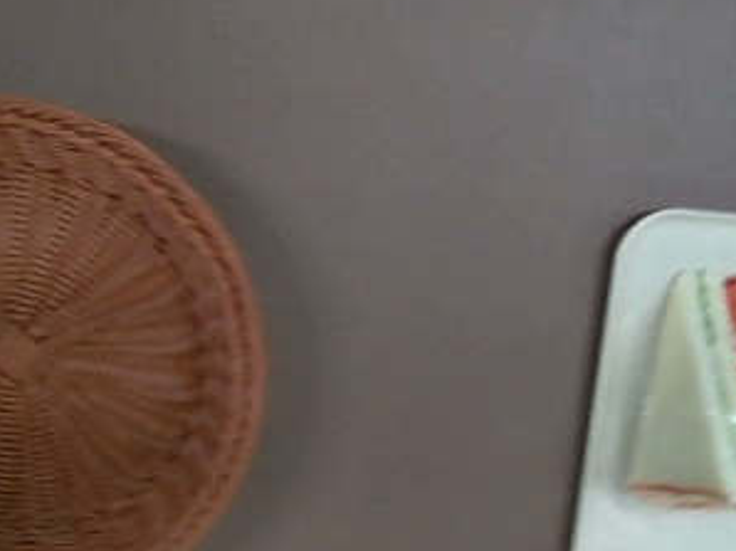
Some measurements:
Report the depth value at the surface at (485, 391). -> 58.8 centimeters.
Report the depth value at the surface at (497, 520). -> 60.0 centimeters.
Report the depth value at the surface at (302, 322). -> 57.2 centimeters.
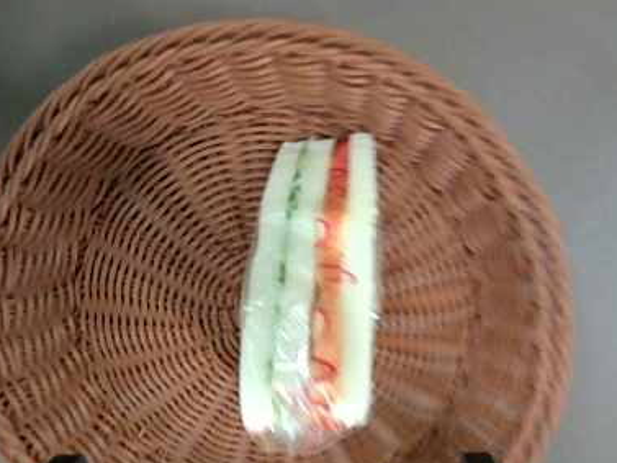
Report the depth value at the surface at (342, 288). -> 25.0 centimeters.
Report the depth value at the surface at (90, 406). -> 35.4 centimeters.
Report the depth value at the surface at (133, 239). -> 34.3 centimeters.
